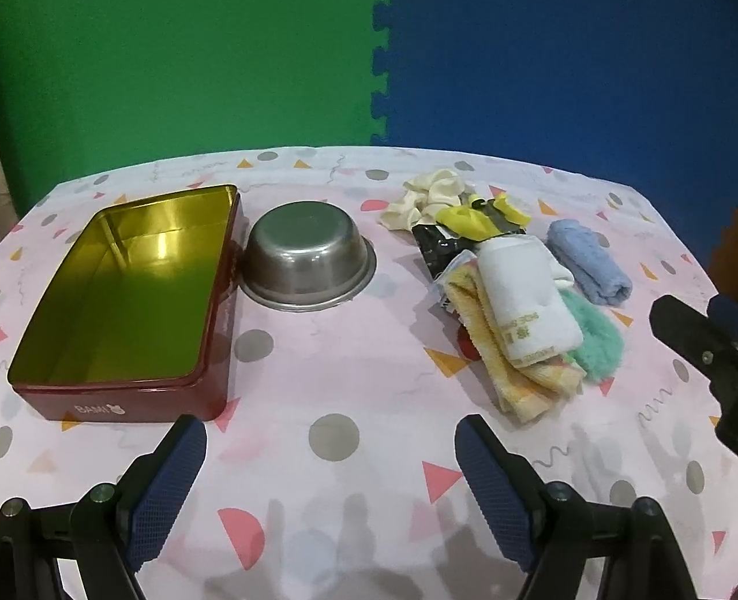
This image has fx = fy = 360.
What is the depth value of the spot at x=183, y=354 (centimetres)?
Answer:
around 24 cm
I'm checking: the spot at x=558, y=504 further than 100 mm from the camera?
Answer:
no
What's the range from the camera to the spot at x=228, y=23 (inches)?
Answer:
around 15 in
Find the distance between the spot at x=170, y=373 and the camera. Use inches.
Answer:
around 9 in
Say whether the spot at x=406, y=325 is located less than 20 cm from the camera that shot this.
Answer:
no
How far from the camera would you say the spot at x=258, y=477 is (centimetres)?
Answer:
around 19 cm
